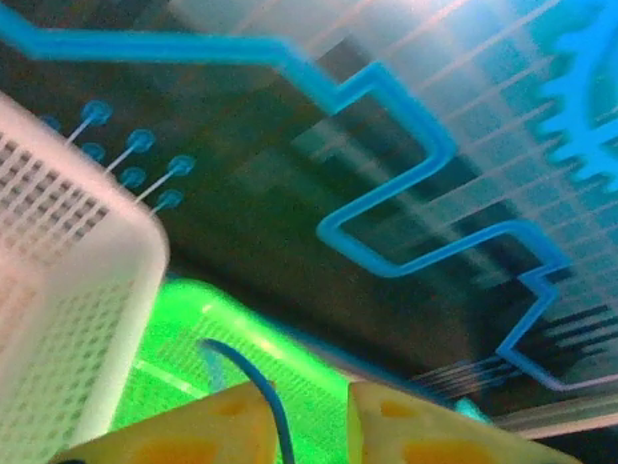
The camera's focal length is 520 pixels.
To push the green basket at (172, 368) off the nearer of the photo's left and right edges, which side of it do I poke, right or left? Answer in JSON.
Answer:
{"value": "right"}
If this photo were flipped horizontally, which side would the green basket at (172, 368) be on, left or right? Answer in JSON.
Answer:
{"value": "right"}
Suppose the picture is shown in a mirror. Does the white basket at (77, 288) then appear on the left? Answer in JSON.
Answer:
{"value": "no"}
